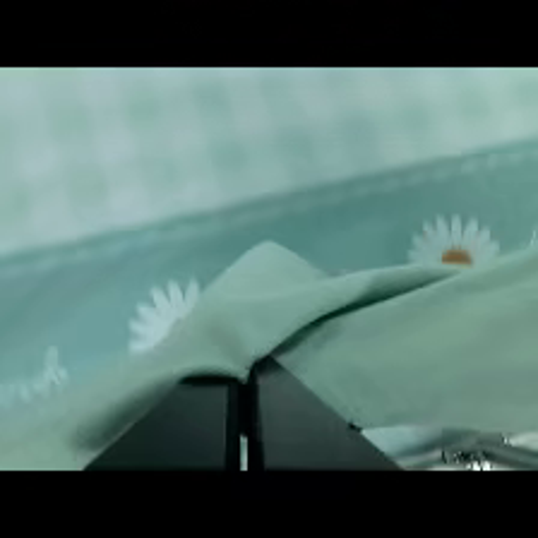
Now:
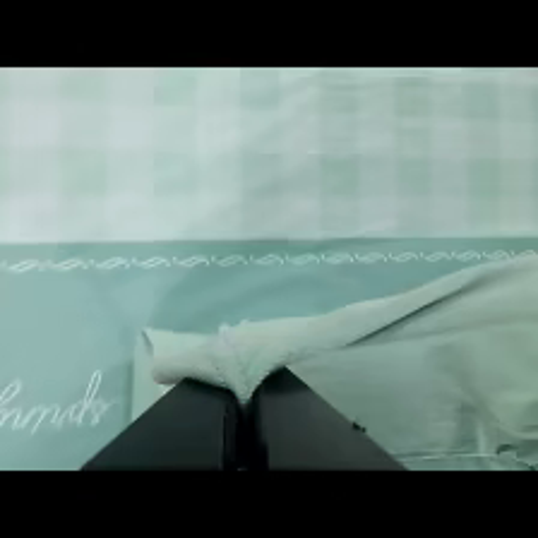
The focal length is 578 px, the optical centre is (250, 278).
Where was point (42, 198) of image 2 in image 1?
out of view
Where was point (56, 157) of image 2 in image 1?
out of view
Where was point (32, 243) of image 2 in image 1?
out of view
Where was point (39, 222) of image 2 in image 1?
out of view
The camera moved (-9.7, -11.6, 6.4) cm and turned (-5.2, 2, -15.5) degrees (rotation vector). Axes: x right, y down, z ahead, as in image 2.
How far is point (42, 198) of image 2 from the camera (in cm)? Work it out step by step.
In image 1: out of view, so can't triangulate
Depth ≈ 47.8 cm
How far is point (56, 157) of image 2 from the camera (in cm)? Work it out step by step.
In image 1: out of view, so can't triangulate
Depth ≈ 48.3 cm
